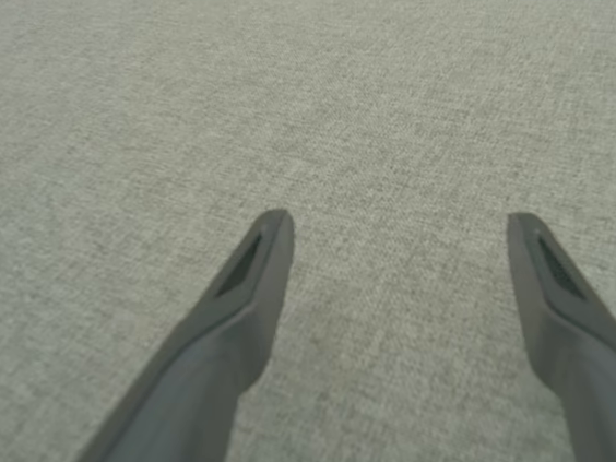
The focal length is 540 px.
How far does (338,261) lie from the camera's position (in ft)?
0.407

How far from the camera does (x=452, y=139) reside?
14.6 cm

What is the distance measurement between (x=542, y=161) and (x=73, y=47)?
7.71 inches

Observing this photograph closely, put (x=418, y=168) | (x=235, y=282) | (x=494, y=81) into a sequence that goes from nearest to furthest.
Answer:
(x=235, y=282)
(x=418, y=168)
(x=494, y=81)

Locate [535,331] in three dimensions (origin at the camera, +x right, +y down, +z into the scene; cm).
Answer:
(3.6, 1.6, 8.2)

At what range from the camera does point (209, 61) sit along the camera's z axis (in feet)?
0.666

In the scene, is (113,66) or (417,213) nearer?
(417,213)

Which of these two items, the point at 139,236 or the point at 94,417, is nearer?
the point at 94,417

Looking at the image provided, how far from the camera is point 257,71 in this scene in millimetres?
191

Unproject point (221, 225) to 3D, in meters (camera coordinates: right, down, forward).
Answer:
(-0.021, -0.002, 0.140)

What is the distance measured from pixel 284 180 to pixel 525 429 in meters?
0.085

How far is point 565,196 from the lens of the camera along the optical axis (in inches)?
4.86

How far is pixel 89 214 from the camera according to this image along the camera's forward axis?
6.04 inches

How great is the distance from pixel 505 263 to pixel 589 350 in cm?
4.3

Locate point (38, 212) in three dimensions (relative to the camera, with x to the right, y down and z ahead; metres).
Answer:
(-0.074, -0.006, 0.159)

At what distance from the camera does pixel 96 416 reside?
0.367 ft

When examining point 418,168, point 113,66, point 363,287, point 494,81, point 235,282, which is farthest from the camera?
point 113,66

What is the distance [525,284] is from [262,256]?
4.5 centimetres

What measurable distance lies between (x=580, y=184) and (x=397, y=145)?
0.050 m

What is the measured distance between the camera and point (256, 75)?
0.618ft

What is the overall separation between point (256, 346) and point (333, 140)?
8.2 centimetres

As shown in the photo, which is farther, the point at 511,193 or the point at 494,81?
the point at 494,81

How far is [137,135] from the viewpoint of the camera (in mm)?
175
